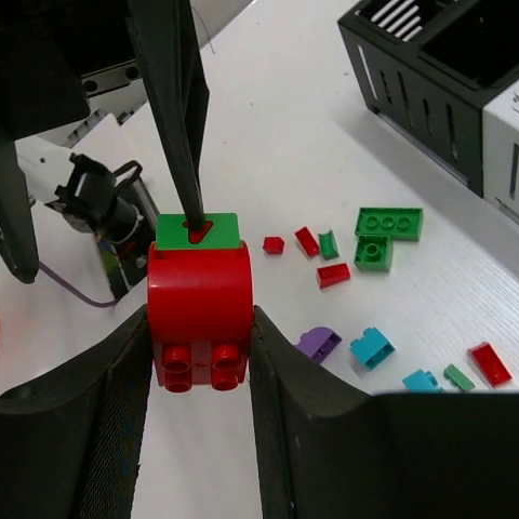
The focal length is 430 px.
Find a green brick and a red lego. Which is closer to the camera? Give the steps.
Green brick: at (401, 224), depth ≈ 43.7 cm
Red lego: at (497, 375), depth ≈ 34.1 cm
Depths: 34.1 < 43.7
Closer: red lego
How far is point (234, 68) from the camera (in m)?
0.691
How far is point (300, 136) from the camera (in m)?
0.560
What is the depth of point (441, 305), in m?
0.393
